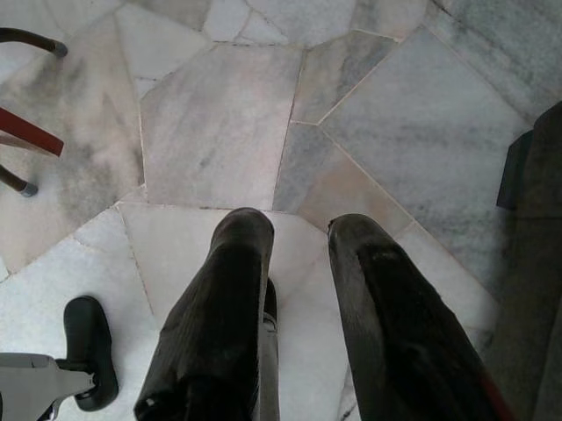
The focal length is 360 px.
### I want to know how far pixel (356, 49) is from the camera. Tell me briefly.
Looks like 673 mm.

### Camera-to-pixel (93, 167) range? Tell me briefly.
The depth is 660 mm.

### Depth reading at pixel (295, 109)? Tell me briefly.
665 mm or so.

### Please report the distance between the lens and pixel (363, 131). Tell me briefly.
Estimated at 661 mm.

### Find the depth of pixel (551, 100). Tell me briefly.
668 mm or so.

